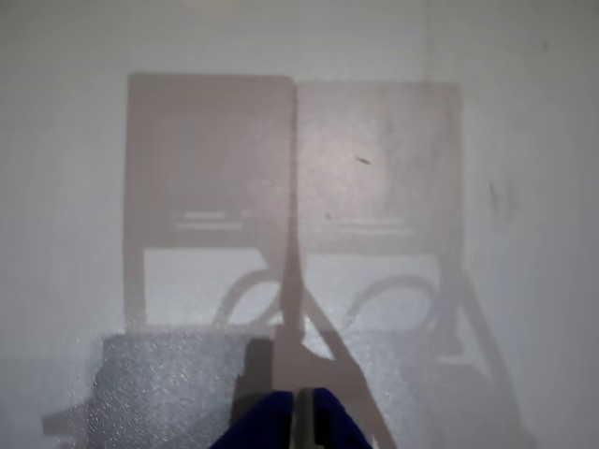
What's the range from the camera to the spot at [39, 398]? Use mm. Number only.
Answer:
88
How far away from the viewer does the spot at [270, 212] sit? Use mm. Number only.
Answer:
90
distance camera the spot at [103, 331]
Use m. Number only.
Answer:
0.089
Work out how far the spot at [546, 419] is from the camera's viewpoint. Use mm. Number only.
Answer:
90
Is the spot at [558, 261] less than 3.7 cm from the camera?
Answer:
no
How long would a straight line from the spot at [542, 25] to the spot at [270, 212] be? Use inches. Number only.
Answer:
3.8
